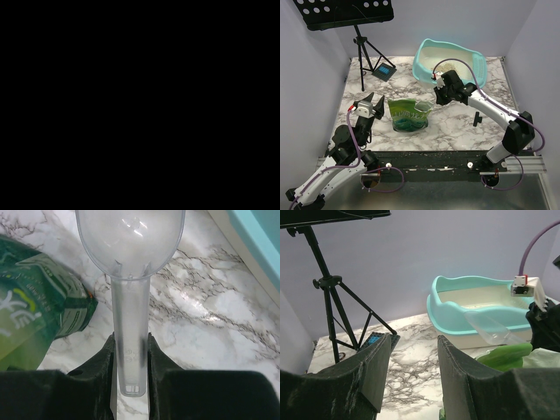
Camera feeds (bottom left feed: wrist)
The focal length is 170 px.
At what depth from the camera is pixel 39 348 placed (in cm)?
14.6

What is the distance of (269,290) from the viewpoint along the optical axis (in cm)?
24.9

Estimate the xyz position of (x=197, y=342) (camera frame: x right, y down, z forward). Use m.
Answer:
(0.096, 0.045, 0.289)

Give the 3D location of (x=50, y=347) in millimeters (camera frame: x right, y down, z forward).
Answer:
(-161, 57, 305)

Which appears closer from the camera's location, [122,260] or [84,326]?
[122,260]

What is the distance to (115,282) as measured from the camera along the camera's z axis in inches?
4.07

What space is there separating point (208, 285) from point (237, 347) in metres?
0.117

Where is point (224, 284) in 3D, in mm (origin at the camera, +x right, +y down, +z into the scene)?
(131, -50, 270)

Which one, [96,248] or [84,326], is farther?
[84,326]

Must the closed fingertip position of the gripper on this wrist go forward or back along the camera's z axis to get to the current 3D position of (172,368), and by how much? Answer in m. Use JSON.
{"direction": "back", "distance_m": 0.070}

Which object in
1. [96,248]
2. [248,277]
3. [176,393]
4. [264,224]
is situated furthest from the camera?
[248,277]

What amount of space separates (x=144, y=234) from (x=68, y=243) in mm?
216

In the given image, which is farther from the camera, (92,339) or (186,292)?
(92,339)

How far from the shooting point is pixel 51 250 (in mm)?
273

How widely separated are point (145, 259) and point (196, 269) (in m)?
0.190

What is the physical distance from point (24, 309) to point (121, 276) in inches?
3.69

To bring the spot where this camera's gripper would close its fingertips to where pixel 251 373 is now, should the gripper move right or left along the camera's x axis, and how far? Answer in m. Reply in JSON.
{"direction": "right", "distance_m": 0.029}

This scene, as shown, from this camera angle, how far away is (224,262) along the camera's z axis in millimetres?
263

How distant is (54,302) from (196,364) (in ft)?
0.794

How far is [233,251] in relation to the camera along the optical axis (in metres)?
0.260

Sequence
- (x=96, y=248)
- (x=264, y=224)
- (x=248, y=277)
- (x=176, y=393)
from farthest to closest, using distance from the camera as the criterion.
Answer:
(x=248, y=277) → (x=264, y=224) → (x=96, y=248) → (x=176, y=393)

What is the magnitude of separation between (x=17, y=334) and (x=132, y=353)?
9.1 cm

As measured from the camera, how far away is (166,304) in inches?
11.03

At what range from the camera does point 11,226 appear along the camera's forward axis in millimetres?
269

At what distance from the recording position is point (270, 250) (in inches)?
6.68

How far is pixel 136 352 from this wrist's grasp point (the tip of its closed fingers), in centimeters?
4.6

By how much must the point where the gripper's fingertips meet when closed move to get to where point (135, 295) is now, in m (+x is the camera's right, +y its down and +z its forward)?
(0.003, -0.032, -0.043)
